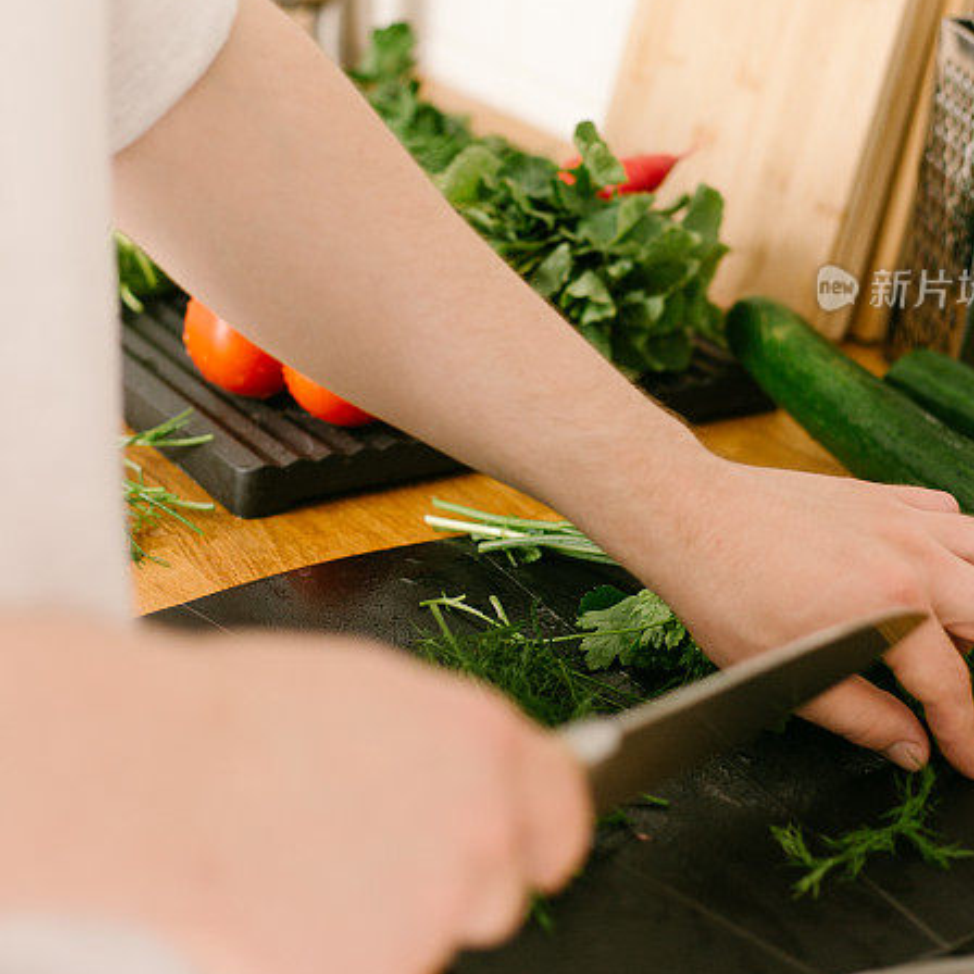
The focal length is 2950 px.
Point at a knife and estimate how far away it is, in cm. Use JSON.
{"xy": [725, 709], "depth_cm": 102.5}
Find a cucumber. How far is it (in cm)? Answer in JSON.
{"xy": [931, 459], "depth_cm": 132.2}
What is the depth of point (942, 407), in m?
1.39
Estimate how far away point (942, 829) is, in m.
1.11
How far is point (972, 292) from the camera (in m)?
1.43
